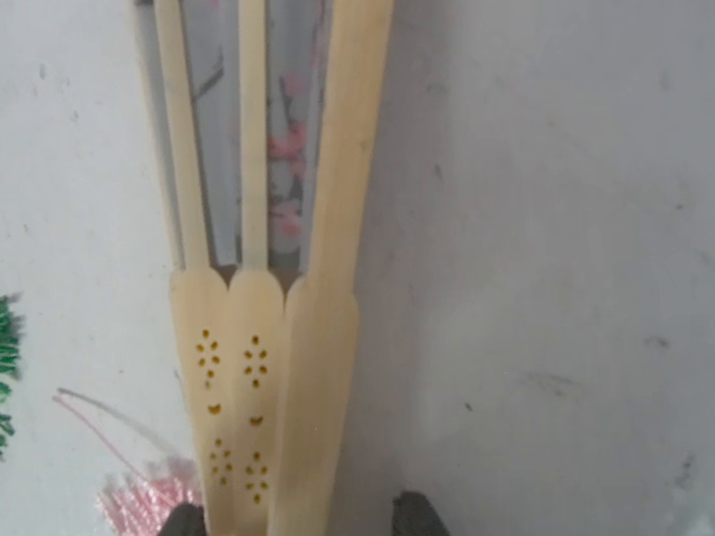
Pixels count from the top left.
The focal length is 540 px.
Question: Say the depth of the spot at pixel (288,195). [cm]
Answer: ~7.9 cm

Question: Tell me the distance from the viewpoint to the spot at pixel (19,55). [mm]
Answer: ~102 mm

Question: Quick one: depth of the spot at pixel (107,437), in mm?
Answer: ~112 mm

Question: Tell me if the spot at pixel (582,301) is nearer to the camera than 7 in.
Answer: yes

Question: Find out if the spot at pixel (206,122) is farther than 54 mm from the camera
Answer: yes

